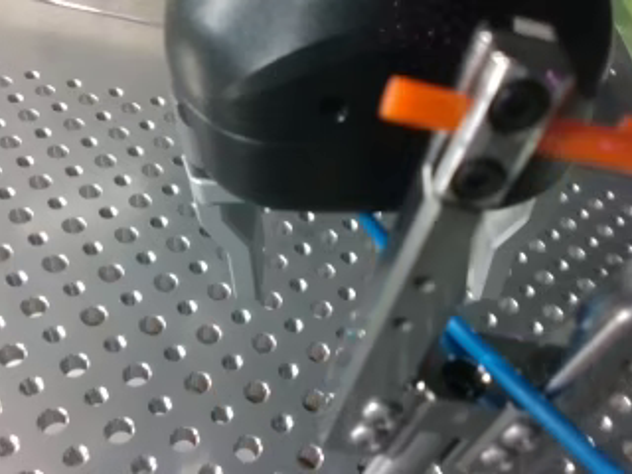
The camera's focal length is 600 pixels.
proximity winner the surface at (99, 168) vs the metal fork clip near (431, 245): the metal fork clip near (431, 245)
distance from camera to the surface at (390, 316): 63 mm
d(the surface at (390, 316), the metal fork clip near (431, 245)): 12 mm
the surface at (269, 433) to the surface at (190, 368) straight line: 35 mm
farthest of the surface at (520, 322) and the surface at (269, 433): the surface at (520, 322)
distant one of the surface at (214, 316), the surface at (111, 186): the surface at (111, 186)
